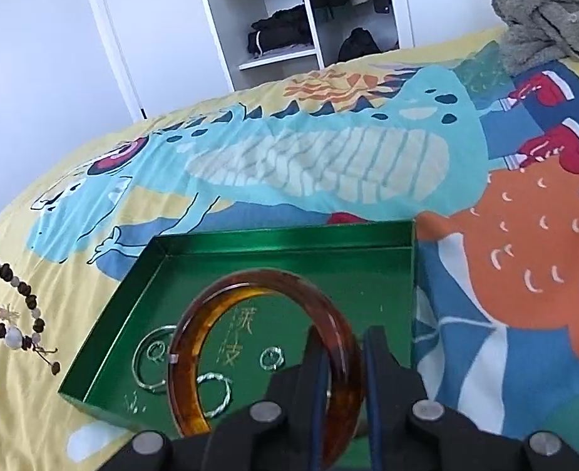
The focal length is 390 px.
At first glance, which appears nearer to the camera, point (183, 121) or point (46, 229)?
point (46, 229)

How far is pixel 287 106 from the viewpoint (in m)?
0.776

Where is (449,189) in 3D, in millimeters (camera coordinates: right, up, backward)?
(173, 51, -390)

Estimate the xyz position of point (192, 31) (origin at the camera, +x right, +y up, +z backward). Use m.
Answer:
(-0.601, 1.169, -1.965)

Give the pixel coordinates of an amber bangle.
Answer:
(265, 352)

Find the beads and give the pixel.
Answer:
(8,308)

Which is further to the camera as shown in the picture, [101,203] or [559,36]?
[101,203]

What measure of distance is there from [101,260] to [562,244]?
1.761 ft

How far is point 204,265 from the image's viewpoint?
42.0 centimetres

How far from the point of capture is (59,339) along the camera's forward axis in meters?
0.394

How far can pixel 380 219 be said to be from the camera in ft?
1.237

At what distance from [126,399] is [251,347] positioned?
13.0cm

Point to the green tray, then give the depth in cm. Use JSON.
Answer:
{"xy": [283, 239], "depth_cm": 38.8}

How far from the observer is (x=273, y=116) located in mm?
749

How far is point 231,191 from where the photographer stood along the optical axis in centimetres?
52.7

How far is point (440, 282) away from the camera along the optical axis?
287mm

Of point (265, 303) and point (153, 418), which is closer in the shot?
point (153, 418)

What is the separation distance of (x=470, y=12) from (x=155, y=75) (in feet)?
6.247

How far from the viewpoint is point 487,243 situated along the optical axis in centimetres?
29.3

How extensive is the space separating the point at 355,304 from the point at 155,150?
2.076ft
